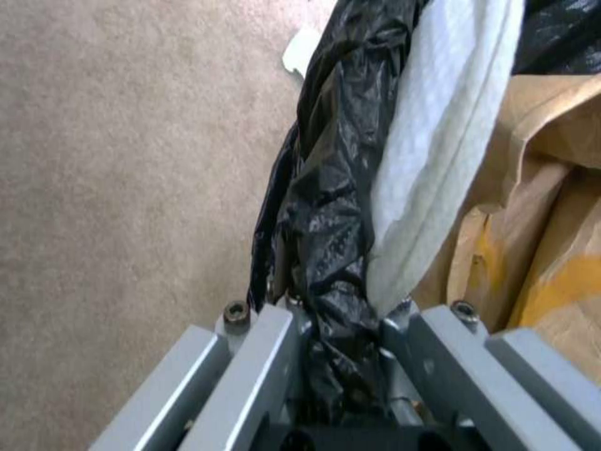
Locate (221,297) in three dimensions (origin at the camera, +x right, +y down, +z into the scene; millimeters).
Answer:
(-103, 71, 394)

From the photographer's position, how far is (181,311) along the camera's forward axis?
369 millimetres

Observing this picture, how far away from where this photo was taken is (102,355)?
32.2 centimetres

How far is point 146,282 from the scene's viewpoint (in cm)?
36.2

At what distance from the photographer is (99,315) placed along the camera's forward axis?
332mm

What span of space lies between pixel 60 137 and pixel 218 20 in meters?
0.293

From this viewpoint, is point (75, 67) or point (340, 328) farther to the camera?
point (75, 67)

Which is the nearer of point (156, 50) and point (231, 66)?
point (156, 50)

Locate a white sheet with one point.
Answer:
(431, 144)

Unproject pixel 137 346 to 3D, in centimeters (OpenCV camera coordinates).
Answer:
(-18.2, 10.2, 33.8)

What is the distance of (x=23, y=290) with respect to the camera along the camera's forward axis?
31.0cm

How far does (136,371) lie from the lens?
1.087ft

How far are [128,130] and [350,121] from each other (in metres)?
0.402

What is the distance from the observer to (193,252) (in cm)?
39.7

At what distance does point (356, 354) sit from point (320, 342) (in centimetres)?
1.1

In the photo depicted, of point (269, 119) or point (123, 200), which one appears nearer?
point (123, 200)

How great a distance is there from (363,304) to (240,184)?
0.383 meters

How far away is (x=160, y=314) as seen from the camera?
35.8cm
